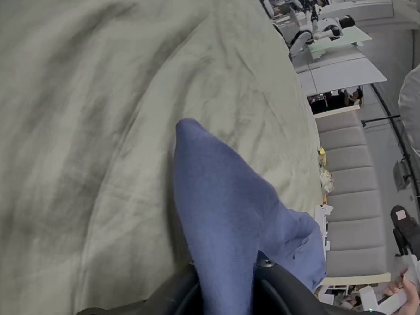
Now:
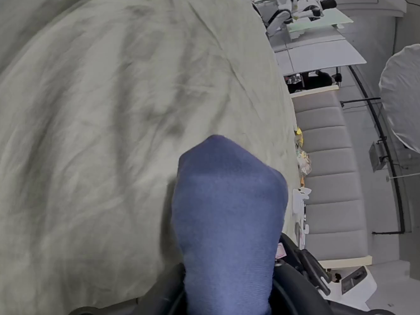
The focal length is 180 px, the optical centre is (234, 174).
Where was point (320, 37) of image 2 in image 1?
[341, 56]
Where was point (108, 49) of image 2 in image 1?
[194, 90]
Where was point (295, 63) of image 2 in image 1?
[318, 83]
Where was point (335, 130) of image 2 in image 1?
[357, 149]
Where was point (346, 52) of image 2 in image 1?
[367, 71]
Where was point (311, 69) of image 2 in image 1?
[333, 89]
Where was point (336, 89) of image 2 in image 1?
[356, 108]
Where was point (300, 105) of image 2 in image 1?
[323, 126]
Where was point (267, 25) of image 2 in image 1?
[290, 46]
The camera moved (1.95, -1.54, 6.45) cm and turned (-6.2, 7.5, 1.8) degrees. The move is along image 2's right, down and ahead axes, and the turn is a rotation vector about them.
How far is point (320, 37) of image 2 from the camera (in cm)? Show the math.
Same point in image 1: (341, 56)
Lens distortion: too large to triangulate
Estimated depth ~ 262.8 cm
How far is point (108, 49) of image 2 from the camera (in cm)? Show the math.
Same point in image 1: (194, 90)
Lens distortion: too large to triangulate
Estimated depth ~ 7.8 cm
